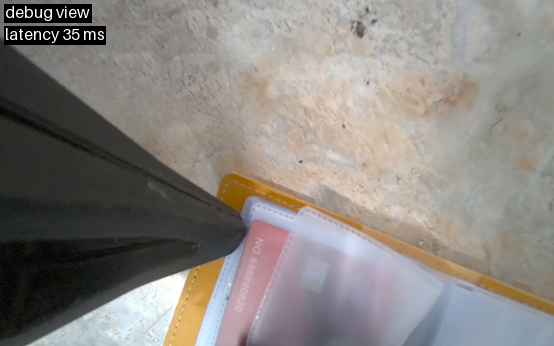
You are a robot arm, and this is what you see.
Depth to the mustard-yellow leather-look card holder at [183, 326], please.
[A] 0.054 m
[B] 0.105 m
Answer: [B] 0.105 m
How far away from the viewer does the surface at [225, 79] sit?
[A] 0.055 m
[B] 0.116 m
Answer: [B] 0.116 m
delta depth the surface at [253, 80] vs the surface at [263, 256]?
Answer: 0.020 m.
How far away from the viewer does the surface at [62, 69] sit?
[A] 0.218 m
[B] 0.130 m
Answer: [B] 0.130 m
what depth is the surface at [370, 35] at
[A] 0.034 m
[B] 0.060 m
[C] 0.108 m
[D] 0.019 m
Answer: [C] 0.108 m
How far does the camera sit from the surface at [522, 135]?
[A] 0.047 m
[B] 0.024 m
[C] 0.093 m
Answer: [C] 0.093 m
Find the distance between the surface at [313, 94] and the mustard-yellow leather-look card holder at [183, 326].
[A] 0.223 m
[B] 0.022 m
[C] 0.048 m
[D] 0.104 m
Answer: [D] 0.104 m
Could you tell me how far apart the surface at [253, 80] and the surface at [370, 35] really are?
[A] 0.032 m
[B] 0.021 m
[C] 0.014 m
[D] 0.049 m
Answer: [D] 0.049 m
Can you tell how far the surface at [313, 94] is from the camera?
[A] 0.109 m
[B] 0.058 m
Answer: [A] 0.109 m
